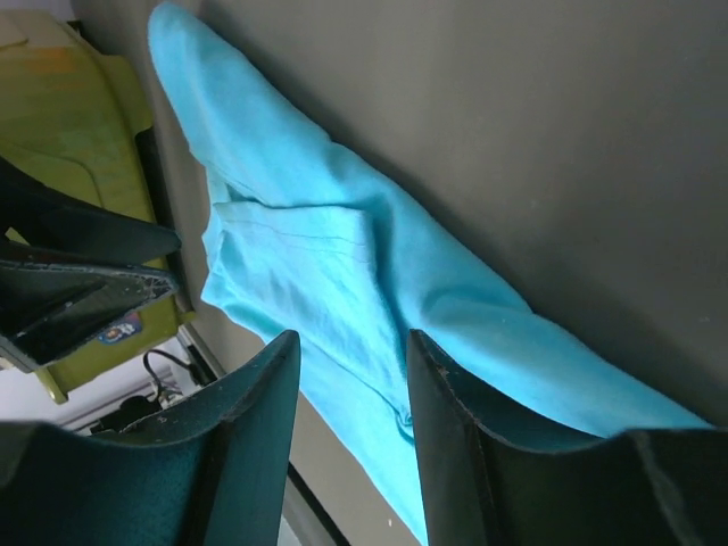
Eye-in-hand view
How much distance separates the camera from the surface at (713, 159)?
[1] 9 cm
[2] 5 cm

1

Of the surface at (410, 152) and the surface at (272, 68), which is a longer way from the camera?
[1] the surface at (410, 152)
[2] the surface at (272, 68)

2

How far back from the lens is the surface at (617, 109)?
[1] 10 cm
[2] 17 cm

1

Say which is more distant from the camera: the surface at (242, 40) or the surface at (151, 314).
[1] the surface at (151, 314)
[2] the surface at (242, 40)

1

